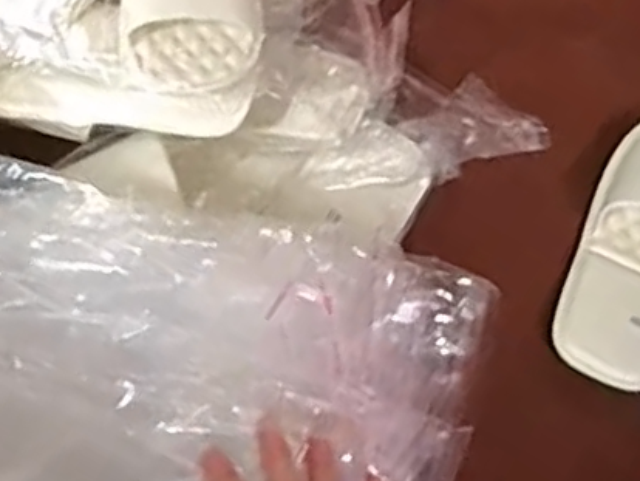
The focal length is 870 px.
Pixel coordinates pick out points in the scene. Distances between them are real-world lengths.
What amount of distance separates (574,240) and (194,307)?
0.995 ft

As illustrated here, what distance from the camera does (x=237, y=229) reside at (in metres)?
0.521

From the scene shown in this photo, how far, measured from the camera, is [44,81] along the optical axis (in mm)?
582

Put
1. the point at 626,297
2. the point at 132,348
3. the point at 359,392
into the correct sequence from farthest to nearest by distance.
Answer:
1. the point at 626,297
2. the point at 132,348
3. the point at 359,392

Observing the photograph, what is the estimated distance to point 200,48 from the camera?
1.918ft

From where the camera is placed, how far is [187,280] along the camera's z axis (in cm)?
52.8

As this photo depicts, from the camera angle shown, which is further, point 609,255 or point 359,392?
point 609,255

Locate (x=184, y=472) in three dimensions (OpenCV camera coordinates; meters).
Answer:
(-0.086, 0.147, 0.548)

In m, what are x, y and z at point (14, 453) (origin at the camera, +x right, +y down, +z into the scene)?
(-0.187, 0.131, 0.522)

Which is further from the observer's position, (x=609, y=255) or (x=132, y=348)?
(x=609, y=255)

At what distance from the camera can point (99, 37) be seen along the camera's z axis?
1.981 feet

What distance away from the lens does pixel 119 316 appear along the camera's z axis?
0.529 metres

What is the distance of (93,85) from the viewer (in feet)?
1.899

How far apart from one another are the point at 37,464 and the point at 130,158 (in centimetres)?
21.0

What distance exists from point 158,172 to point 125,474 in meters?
0.198

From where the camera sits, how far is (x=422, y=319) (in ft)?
1.767

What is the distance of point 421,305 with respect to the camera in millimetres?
532

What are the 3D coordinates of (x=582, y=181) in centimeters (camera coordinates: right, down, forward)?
(20.3, -4.6, 69.3)

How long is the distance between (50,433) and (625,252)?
0.429 meters

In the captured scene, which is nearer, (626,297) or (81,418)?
(81,418)

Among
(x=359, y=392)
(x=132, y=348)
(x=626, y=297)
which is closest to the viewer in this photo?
(x=359, y=392)

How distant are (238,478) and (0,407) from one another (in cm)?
15.6

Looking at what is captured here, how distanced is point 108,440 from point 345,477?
0.154 m
